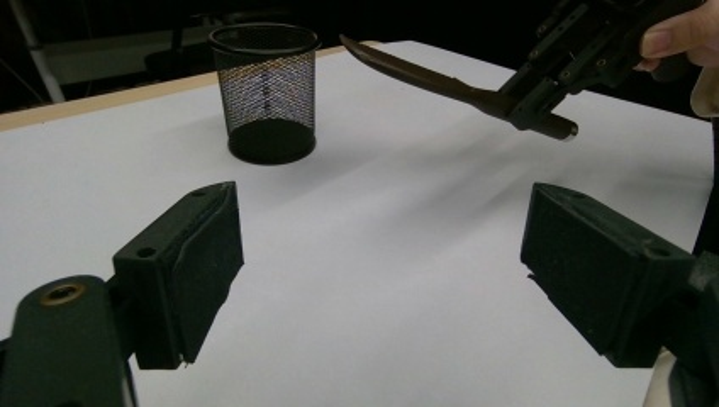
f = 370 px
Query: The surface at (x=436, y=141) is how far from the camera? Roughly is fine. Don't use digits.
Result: Fifteen inches
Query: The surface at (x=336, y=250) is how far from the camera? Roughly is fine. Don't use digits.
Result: Ten inches
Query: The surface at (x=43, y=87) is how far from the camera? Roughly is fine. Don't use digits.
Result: Fifty-five inches
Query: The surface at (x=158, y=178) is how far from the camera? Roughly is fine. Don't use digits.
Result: Twelve inches
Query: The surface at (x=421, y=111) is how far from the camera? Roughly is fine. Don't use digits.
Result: Eighteen inches
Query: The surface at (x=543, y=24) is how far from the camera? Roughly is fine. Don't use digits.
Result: Twelve inches
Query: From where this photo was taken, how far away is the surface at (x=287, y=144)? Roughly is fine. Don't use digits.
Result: Thirteen inches
